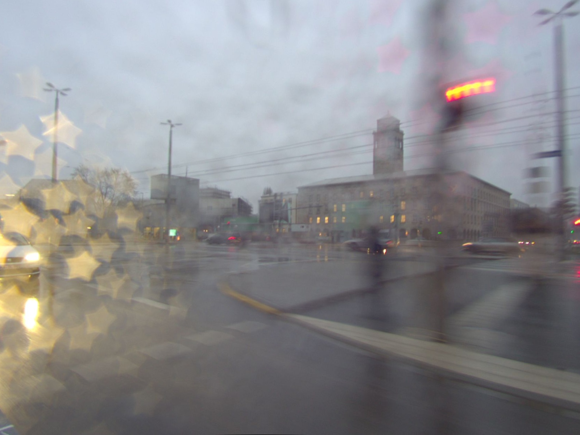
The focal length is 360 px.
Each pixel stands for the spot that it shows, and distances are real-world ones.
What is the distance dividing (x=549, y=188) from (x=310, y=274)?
6.35 metres

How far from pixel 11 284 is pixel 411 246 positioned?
149ft

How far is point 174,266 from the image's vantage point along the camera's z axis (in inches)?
1507

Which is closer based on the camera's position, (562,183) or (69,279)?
(562,183)

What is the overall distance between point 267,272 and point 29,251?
285 inches

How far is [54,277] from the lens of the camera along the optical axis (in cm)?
1059

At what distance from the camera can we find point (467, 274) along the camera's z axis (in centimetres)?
1148

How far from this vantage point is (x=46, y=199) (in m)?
31.9

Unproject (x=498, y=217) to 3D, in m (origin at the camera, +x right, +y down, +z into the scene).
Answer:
(3.31, 0.00, 6.03)

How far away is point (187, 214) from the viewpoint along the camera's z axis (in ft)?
256

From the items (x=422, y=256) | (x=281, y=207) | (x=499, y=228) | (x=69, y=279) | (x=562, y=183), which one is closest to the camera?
(x=562, y=183)

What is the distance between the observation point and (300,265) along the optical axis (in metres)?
13.6

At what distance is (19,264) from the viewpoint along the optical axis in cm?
1033

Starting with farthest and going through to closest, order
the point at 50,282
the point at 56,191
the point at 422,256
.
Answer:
the point at 56,191 → the point at 422,256 → the point at 50,282

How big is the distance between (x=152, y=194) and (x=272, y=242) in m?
28.6

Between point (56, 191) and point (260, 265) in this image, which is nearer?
point (260, 265)

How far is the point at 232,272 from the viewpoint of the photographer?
1215 centimetres

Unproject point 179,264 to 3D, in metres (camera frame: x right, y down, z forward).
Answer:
(-12.05, 4.97, 38.56)

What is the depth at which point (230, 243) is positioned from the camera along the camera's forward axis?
41.4 metres

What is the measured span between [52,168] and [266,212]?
47.8m

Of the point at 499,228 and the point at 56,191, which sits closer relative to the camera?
the point at 499,228

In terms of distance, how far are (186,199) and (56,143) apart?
4566cm

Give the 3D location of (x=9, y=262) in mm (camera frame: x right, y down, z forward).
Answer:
(-8289, 1289, 10082)
